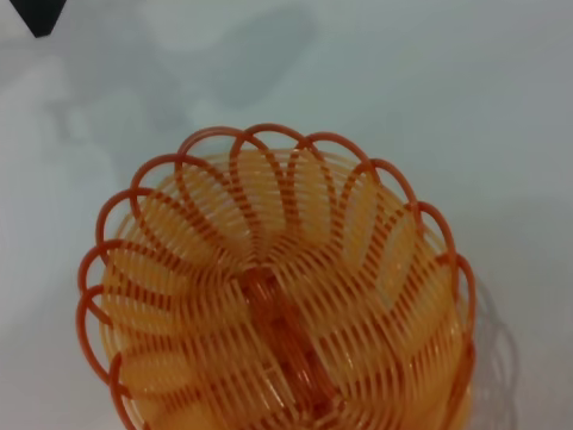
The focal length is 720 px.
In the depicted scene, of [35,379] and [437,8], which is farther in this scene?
[437,8]

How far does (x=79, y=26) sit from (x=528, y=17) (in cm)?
31.3

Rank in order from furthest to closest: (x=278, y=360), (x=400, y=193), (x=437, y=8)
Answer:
(x=437, y=8) > (x=400, y=193) > (x=278, y=360)

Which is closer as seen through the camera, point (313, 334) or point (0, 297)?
point (313, 334)

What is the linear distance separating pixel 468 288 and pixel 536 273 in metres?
0.03

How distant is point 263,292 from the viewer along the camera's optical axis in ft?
0.99

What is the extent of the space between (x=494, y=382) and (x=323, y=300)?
0.07m

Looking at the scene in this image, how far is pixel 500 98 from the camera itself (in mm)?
393

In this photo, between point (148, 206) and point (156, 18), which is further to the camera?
point (156, 18)

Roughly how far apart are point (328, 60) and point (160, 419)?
26.4 centimetres

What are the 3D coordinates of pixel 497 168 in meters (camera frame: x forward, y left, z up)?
(0.358, -0.105, 0.023)

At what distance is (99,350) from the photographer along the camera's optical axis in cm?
33.1

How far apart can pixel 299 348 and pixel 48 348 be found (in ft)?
0.42

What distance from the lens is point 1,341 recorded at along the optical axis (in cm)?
34.7

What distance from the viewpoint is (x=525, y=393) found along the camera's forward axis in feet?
0.90

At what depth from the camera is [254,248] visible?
1.044 ft

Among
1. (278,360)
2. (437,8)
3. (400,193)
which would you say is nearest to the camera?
(278,360)

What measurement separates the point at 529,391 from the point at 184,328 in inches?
5.42

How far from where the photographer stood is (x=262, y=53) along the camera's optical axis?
0.47m

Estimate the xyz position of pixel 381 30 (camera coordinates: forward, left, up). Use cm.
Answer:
(45.8, -6.0, 11.7)

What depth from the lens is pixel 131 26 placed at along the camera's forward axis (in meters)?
0.52

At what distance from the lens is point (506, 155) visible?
363 millimetres

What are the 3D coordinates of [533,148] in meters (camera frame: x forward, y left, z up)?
(0.362, -0.124, 0.034)
